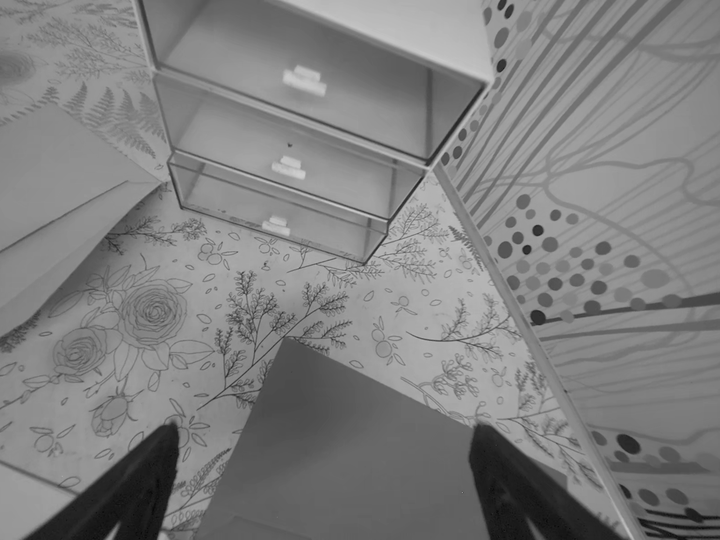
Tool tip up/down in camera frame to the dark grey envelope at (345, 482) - down
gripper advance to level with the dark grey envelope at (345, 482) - 4.4 cm
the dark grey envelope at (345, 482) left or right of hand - right
